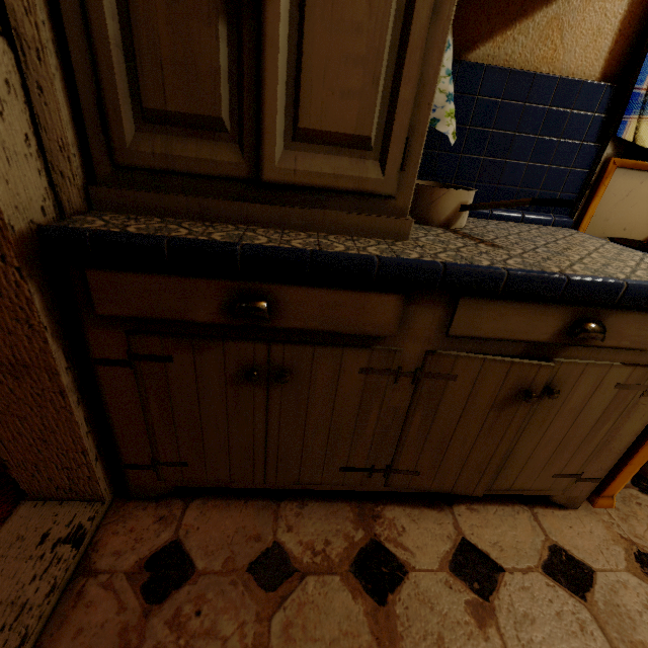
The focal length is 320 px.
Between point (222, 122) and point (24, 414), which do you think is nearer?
point (222, 122)

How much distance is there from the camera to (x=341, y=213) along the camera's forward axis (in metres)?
0.73

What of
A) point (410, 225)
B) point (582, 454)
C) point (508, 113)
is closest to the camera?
point (410, 225)

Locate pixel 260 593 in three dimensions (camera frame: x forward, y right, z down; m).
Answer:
(0.81, -0.16, 0.67)

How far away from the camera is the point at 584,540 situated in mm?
1016

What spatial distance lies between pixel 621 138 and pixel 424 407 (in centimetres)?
118

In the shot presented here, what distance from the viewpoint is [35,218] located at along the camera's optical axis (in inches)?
24.1

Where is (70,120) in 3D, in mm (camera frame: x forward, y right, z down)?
(627, -491, -393)

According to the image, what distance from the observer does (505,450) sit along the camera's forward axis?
35.1 inches

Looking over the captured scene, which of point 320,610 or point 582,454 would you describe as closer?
point 320,610

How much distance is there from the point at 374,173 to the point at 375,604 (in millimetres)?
1034

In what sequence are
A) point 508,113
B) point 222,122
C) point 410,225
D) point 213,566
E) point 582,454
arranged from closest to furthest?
point 222,122
point 410,225
point 213,566
point 582,454
point 508,113

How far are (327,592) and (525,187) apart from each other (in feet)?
4.70

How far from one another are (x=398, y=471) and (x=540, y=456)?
42 centimetres

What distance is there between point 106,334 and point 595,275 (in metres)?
1.04

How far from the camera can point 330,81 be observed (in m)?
0.60

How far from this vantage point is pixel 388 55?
0.61 meters

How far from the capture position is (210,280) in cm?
62

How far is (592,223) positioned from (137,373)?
161 centimetres

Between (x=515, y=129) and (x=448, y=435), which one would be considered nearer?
(x=448, y=435)

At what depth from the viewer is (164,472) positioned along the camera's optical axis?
2.98 feet

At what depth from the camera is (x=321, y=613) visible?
787 mm

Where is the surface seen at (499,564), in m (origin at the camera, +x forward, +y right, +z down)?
(0.93, 0.50, 0.69)
